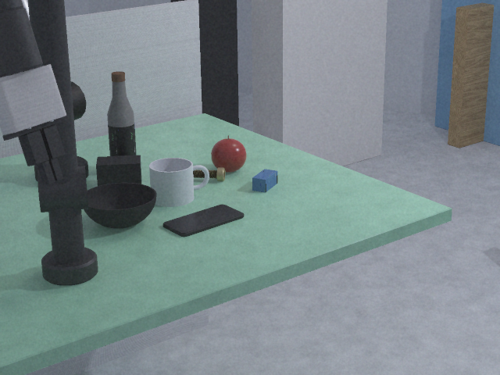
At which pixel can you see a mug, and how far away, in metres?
[174, 180], 1.968 metres

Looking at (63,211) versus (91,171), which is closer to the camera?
(63,211)

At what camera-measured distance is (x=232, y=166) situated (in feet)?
7.045

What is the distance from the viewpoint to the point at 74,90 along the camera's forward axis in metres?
2.098

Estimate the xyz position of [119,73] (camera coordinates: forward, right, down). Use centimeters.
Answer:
(210.6, -28.8, -25.0)

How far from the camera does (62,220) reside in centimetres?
162.9

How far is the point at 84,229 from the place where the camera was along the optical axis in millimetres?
1884

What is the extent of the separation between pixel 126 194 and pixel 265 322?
106.3cm

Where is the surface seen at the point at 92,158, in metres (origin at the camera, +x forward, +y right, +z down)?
(2.285, -0.376, -0.070)

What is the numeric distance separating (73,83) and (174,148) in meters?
0.339

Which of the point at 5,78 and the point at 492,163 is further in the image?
the point at 492,163

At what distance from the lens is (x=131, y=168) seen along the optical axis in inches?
81.37

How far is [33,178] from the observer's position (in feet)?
7.081

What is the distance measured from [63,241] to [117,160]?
0.468 meters

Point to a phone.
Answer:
[202,220]

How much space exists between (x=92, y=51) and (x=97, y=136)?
22.1 cm

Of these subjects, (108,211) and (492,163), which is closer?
(108,211)

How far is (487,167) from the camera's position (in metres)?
4.168

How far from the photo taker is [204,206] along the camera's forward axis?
1.987 m
